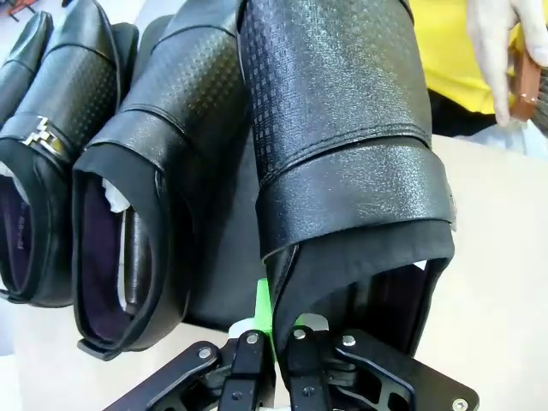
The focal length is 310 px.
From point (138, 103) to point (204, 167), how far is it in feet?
0.167

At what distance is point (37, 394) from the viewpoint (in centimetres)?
30.7

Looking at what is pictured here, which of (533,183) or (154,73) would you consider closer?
(154,73)

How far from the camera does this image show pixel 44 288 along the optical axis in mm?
169

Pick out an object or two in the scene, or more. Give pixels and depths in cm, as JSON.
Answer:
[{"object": "metal buckle", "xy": [44, 134], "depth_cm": 16.1}]

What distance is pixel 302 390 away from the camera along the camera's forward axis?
77mm

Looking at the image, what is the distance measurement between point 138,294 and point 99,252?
1.50 inches

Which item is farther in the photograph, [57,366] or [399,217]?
[57,366]

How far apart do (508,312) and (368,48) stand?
310 millimetres

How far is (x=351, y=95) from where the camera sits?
91 millimetres

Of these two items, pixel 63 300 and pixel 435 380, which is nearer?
pixel 435 380

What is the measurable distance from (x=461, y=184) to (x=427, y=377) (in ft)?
0.857

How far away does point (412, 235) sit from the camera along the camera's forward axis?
0.084m

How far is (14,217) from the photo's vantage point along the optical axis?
7.58 inches

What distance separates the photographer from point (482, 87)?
0.369 metres

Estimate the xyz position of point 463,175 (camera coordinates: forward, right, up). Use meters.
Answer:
(0.280, 0.193, 0.036)

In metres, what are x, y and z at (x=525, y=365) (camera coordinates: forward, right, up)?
(0.234, 0.279, -0.173)

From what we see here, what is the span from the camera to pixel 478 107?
1.370ft
